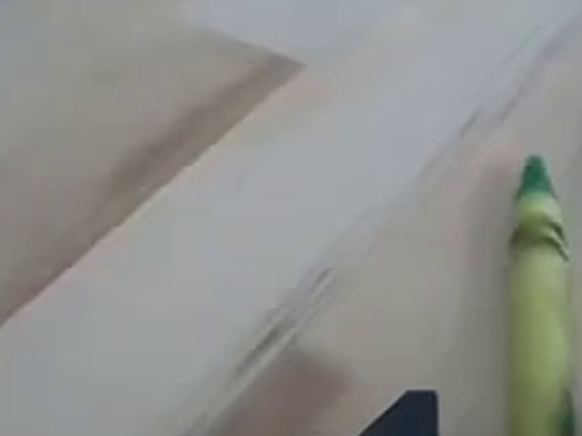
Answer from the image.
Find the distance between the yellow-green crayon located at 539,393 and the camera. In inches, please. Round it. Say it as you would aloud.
Four inches.

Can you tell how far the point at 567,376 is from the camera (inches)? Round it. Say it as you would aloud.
Four inches.

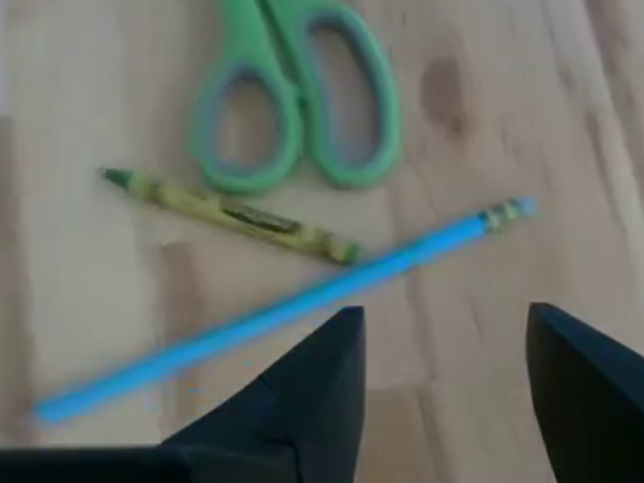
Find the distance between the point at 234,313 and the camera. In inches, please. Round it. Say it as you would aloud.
Eight inches.

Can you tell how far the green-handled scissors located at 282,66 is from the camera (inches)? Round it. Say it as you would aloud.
Eight inches.

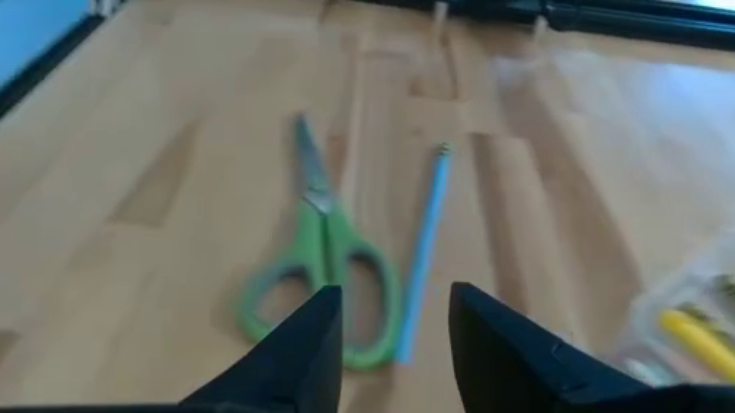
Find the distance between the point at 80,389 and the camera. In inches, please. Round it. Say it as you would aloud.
Seven inches.

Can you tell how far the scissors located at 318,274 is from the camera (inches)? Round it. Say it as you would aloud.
Ten inches.

